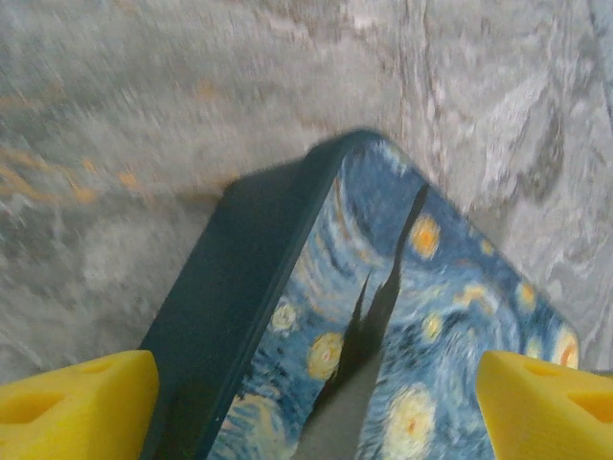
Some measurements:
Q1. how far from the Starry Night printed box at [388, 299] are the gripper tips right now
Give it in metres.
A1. about 0.028 m

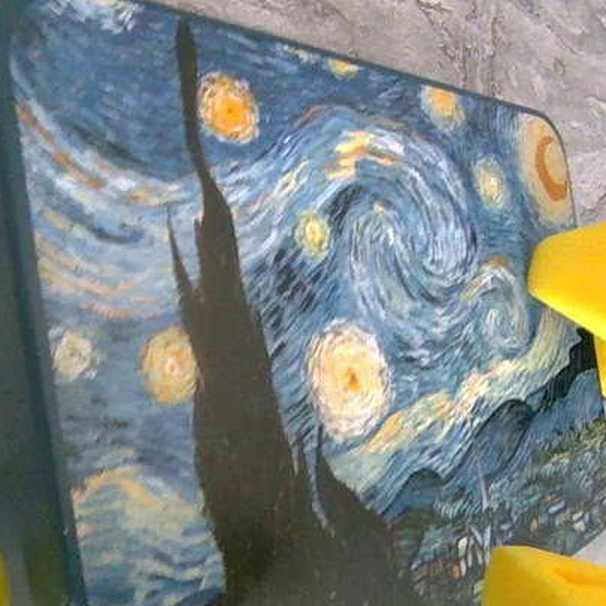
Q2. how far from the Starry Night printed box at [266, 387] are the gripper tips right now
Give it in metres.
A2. about 0.032 m

